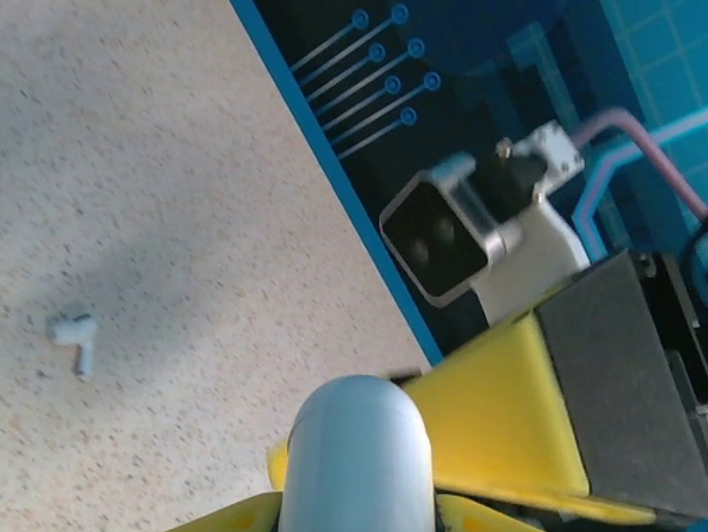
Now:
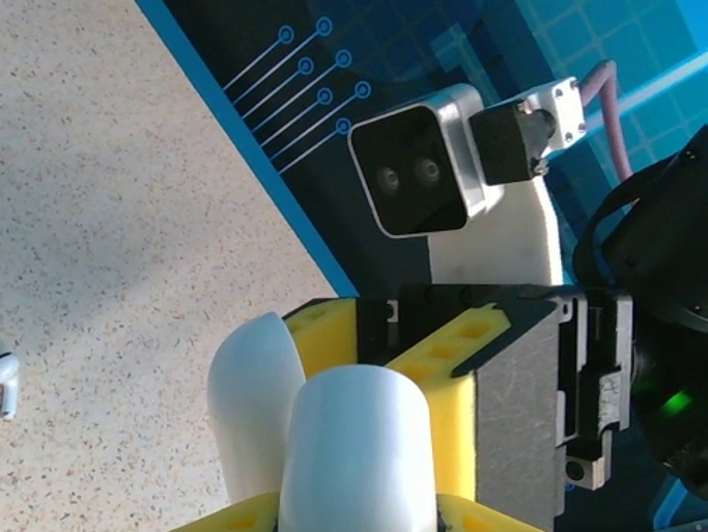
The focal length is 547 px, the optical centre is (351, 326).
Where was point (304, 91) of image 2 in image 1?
[372, 78]
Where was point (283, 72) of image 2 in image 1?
[353, 56]
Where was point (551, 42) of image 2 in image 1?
[633, 47]
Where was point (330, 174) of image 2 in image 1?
[389, 162]
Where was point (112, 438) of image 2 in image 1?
[173, 407]
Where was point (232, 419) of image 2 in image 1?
moved
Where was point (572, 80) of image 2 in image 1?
moved
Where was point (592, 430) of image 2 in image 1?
moved
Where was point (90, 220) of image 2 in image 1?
[164, 191]
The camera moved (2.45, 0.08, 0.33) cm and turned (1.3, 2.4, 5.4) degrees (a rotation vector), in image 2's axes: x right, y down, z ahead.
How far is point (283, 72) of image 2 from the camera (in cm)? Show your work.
In image 1: (353, 56)
Lens distortion: small
Corrected for the turn = (353, 56) rotated by (-1.3, -2.4, -5.4) degrees = (306, 73)
Shift in x = 306 - 283 = 23 px
Pixels from centre = 306 - 351 = -45 px
Depth = (focal length · move right - pixels from centre · move ahead) / shift = (547 · 2.45 - (-45) · 0.33) / 23 = (1340.15 - (-14.85)) / 23 = 1355 / 23 = 58.9 cm
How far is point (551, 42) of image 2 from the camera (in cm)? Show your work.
In image 1: (633, 47)
Lens distortion: small
Corrected for the turn = (633, 47) rotated by (-1.3, -2.4, -5.4) degrees = (576, 44)
Shift in x = 576 - 551 = 25 px
Pixels from centre = 576 - 351 = 225 px
Depth = (focal length · move right - pixels from centre · move ahead) / shift = (547 · 2.45 - 225 · 0.33) / 25 = (1340.15 - 74.25) / 25 = 1265.9 / 25 = 50.6 cm
